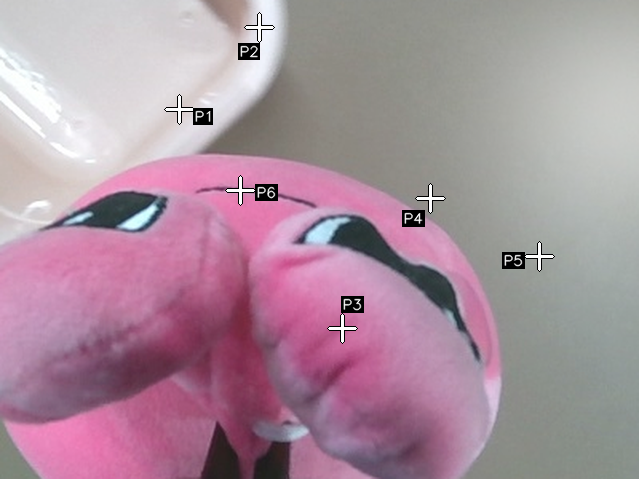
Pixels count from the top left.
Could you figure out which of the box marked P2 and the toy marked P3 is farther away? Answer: I'd go with the box.
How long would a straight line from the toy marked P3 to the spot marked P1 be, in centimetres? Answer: It comes to 37.6 cm.
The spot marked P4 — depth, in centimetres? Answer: Estimated at 50.7 cm.
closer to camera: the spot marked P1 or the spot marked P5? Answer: Looks like the spot marked P1.
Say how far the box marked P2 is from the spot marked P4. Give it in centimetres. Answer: About 23.9 cm apart.
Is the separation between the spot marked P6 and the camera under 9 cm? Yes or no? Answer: no
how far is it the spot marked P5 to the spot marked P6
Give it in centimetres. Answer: Close to 42.0 cm.
